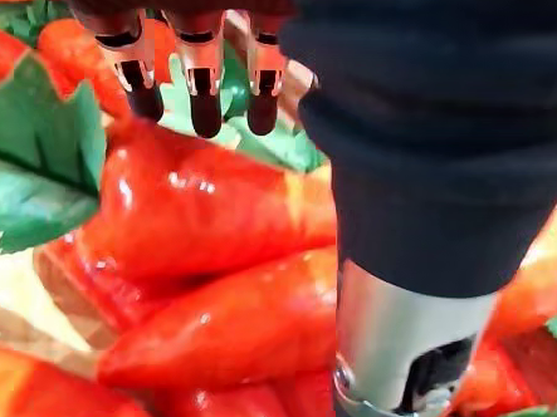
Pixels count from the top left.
### the camera and pixel (452, 334) less than 1 inch apart?
No

### How distant is pixel (58, 221) from pixel (463, 352)? A rough figure will do. Reply in plain English.
The distance is about 3 inches.

### Estimate the camera's range to pixel (341, 387). A rough figure will do. Reply in plain English.
Somewhere near 3 inches.

